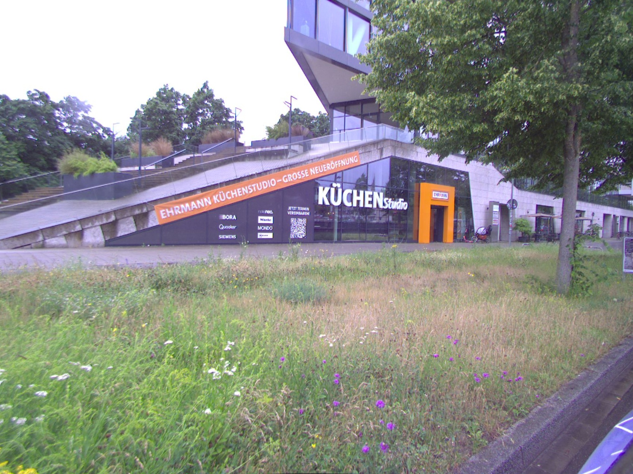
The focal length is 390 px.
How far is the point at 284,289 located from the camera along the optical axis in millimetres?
6263

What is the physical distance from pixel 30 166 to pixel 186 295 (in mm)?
37511

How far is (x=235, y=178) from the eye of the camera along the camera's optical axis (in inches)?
716

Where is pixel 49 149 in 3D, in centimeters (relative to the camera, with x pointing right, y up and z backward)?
(-2430, 768, -3537)

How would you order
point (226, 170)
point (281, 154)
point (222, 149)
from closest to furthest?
point (226, 170), point (281, 154), point (222, 149)

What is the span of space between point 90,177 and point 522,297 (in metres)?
18.4

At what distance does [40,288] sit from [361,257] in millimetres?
8341

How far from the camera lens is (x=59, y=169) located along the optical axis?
1887 cm

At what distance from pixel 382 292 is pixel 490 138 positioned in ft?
20.1

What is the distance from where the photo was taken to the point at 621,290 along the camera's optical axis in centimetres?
805

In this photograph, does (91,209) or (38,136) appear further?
(38,136)

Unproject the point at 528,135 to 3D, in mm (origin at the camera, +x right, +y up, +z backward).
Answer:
(4249, 1959, -7895)

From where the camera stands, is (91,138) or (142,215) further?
(91,138)

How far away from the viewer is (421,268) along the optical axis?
10275 mm

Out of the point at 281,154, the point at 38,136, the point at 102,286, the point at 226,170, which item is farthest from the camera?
the point at 38,136

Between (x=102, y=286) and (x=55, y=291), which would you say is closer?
(x=55, y=291)

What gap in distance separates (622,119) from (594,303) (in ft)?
13.5

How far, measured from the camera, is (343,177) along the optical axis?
73.2 ft

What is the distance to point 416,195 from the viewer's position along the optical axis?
89.1 ft

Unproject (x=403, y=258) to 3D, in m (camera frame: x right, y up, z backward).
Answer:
(2.69, -0.65, -12.25)

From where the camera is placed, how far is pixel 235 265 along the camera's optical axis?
8821mm

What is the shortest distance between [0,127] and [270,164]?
27688mm

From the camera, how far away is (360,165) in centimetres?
2290
